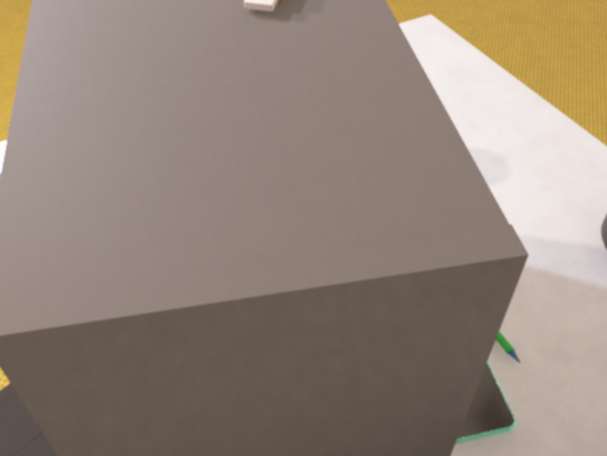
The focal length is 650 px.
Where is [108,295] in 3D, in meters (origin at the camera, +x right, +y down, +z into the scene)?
(-0.067, 0.023, 0.224)

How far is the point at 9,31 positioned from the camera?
8.476 feet

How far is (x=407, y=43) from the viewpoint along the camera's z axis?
1.104 ft

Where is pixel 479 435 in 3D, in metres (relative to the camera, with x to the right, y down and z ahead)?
(0.167, 0.196, 0.608)

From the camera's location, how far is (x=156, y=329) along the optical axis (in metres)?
0.227

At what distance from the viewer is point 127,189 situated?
10.28 inches

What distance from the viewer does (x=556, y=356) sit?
0.675 m

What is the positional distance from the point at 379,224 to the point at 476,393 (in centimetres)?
44.6

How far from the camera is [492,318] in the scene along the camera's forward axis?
26.4cm

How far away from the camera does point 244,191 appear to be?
0.261 m

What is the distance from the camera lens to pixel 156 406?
0.865ft

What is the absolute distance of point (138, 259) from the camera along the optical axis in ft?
0.775

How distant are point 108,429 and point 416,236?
0.491ft

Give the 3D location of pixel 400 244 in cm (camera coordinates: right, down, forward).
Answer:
(3.6, 0.6, 24.0)

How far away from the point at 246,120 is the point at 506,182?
2.101ft
